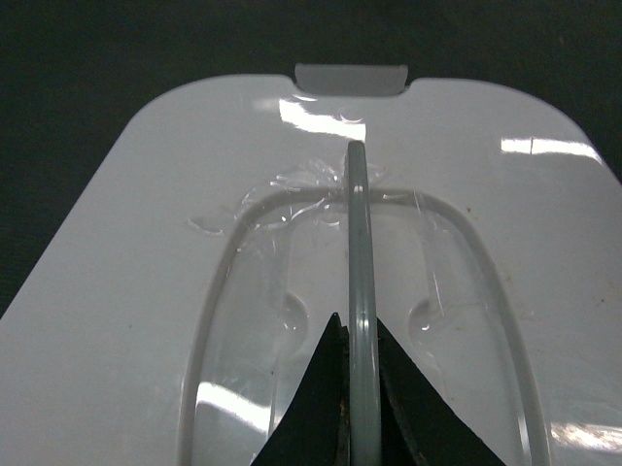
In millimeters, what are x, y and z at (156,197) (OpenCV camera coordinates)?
(-65, -18, 159)

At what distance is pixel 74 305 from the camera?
12.8cm

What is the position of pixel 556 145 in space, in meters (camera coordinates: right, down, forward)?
(0.108, -0.043, 0.175)

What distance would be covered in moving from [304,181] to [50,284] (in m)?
0.099

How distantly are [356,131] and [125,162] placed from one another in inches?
4.09

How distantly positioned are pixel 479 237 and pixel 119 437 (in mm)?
131

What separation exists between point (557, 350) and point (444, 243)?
0.050 metres

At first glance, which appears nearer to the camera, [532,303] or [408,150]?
[532,303]

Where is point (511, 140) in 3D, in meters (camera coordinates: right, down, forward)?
(0.089, -0.046, 0.178)

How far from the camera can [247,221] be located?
0.152 metres

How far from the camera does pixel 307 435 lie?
61 millimetres

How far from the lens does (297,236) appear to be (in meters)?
0.147

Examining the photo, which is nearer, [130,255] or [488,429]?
[488,429]

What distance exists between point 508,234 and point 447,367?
5.9cm

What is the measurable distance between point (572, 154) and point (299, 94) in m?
0.130

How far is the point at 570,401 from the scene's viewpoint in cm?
10.6

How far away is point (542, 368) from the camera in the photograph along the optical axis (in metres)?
0.111

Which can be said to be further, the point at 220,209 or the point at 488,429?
the point at 220,209

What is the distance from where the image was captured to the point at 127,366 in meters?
0.115

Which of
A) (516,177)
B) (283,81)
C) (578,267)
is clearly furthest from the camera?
(283,81)

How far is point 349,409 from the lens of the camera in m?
0.067

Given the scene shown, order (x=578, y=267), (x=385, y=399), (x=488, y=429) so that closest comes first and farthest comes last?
1. (x=385, y=399)
2. (x=488, y=429)
3. (x=578, y=267)

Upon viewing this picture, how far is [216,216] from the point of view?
15.2 centimetres
